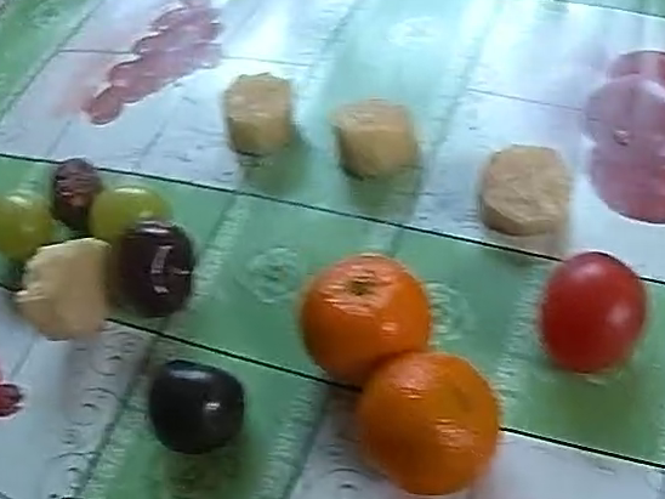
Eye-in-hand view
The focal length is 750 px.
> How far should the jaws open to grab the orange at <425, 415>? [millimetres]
approximately 34 mm
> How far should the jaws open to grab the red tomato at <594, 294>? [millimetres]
approximately 29 mm
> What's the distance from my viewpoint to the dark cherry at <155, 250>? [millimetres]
approximately 220 mm
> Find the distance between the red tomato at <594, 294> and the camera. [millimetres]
approximately 191 mm
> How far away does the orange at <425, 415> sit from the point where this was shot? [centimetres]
approximately 17.6 cm
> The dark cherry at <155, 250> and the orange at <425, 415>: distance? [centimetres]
approximately 10.0 cm
